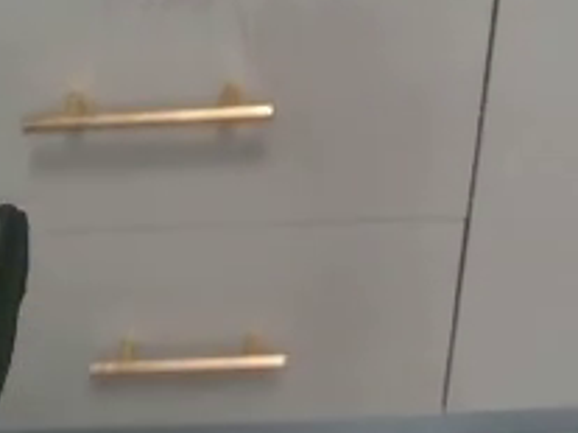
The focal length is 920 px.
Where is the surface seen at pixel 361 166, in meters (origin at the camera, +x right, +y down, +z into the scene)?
(0.048, -0.032, 0.602)

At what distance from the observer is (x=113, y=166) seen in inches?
23.44

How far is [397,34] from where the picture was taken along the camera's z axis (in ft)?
1.759

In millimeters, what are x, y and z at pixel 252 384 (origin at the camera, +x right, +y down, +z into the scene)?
(-31, 142, 762)

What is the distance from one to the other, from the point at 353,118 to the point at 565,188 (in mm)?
163

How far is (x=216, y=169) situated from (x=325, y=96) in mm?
90

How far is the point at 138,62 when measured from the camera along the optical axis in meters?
0.543

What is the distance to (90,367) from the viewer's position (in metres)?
0.738

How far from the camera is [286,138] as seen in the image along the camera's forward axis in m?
0.584

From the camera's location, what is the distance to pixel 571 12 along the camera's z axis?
0.531 metres

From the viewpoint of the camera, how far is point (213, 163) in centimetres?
59.6

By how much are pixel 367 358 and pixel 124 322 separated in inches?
7.82

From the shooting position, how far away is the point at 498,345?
735 mm

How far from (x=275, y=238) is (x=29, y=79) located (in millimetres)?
199

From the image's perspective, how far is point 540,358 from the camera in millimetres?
753

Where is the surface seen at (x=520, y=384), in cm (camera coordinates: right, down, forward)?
(19.9, 14.5, 77.5)
